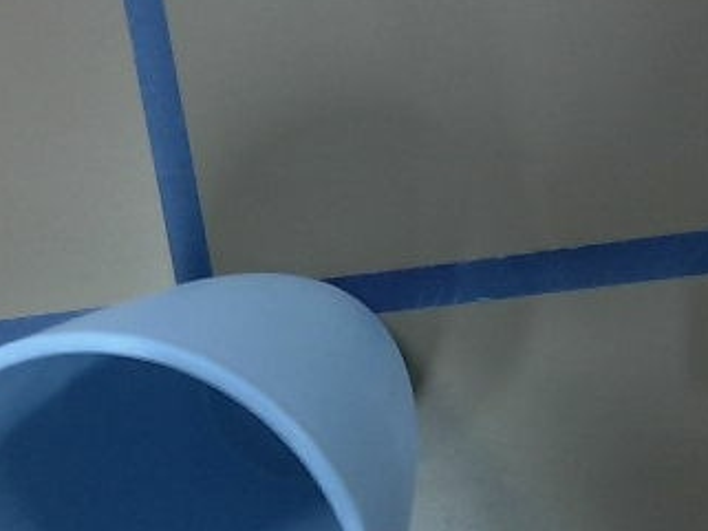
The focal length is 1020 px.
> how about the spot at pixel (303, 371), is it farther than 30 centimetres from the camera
No.
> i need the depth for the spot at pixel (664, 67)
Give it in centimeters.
22.0 centimetres.
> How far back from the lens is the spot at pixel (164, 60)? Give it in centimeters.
24.1 centimetres.
